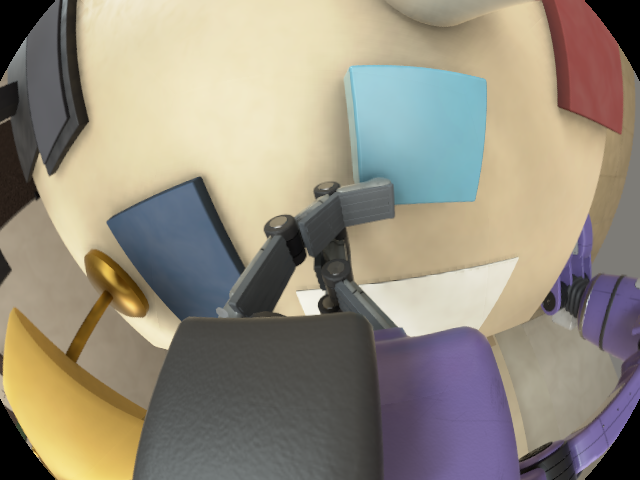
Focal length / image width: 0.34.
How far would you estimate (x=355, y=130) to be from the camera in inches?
3.91

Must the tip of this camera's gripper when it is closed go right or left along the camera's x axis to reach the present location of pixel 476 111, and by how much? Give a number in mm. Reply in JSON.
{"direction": "right", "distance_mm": 79}

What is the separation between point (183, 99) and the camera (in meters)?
0.12

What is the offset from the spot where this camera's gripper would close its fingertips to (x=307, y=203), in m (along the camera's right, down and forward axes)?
(-0.019, -0.019, 0.026)

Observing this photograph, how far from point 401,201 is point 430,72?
3.00 inches

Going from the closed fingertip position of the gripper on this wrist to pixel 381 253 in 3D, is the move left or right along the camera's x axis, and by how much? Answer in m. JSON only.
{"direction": "right", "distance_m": 0.053}

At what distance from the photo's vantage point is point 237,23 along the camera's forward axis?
9.0 cm

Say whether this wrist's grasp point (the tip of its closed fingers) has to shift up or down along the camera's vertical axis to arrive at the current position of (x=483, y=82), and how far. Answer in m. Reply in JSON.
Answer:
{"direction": "up", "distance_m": 0.074}

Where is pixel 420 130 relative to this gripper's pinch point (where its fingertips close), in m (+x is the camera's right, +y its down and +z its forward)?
(0.044, -0.045, -0.059)

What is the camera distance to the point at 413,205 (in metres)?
0.17

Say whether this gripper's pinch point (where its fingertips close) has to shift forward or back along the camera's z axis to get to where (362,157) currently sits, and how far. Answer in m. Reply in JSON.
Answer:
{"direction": "back", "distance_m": 0.047}

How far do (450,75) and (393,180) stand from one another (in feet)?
0.23

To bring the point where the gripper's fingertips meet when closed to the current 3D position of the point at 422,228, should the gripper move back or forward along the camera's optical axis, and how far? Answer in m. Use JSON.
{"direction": "forward", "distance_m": 0.034}

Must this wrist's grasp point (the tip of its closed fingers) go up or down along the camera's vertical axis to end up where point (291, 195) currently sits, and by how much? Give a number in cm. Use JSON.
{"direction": "up", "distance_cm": 2.5}

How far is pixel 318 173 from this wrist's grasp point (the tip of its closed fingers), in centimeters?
4.2

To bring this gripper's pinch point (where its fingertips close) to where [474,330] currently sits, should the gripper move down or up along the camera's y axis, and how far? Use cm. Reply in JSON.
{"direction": "down", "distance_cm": 3.3}

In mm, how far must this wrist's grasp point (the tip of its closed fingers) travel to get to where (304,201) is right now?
38

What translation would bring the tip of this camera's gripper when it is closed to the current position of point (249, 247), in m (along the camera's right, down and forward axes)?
(-0.080, 0.020, 0.058)

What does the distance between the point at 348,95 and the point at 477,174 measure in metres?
0.09

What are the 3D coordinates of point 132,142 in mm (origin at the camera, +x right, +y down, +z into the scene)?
(-187, -97, 141)
